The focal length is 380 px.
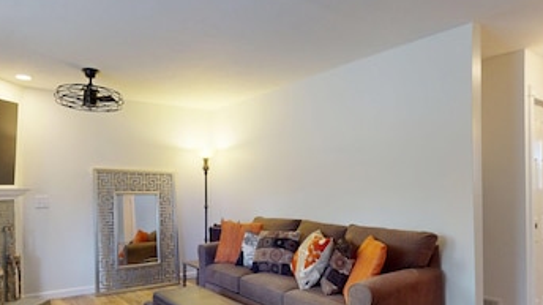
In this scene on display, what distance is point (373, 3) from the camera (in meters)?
2.56

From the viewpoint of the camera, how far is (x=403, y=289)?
2547 millimetres

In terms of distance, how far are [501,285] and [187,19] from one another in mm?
3362

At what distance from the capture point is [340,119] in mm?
3803

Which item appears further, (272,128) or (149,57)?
(272,128)

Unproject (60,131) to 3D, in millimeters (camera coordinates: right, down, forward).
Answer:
(-2508, -239, 4318)

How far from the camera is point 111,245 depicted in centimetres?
444

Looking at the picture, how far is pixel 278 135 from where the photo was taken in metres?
4.52

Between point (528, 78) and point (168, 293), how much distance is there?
11.4ft

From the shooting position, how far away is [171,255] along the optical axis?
16.1 ft

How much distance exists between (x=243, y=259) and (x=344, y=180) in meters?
1.26

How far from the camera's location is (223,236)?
4128 mm

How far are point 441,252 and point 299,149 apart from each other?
1760 millimetres

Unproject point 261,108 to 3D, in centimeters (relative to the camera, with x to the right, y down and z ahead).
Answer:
(-16, -52, 479)

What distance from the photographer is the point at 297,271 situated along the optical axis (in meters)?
3.05

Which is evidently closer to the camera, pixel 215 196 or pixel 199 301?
pixel 199 301

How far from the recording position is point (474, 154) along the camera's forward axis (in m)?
2.88

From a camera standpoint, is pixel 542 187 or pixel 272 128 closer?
pixel 542 187

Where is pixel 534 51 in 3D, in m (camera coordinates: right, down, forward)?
(2.19, -0.83, 3.65)

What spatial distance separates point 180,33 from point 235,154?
2505mm

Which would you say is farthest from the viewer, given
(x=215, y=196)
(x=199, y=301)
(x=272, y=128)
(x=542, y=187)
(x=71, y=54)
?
(x=215, y=196)

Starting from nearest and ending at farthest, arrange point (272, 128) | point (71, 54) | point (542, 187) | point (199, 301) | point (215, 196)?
point (199, 301)
point (71, 54)
point (542, 187)
point (272, 128)
point (215, 196)

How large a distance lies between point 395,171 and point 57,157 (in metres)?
3.66
